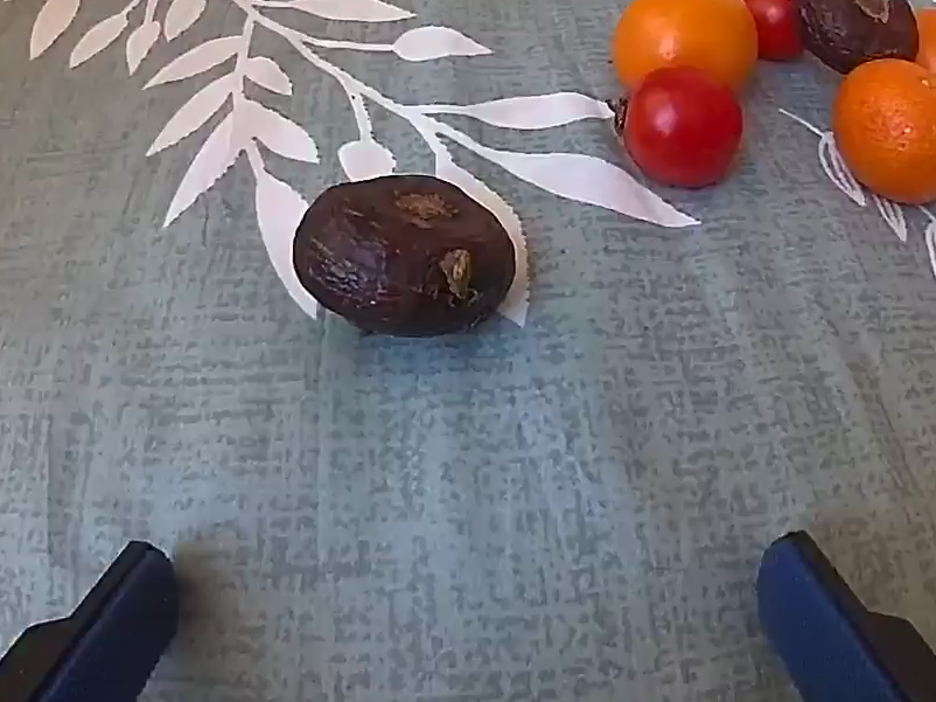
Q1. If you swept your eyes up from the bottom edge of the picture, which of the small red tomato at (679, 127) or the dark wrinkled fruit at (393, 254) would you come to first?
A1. the dark wrinkled fruit

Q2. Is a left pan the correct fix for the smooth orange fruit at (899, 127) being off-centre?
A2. no

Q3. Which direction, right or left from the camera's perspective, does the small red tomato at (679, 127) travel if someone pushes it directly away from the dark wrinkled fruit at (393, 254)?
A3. right

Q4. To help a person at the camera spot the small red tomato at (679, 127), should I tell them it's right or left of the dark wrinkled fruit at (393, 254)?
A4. right

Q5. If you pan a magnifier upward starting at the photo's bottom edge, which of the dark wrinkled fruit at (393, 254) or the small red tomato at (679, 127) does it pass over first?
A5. the dark wrinkled fruit

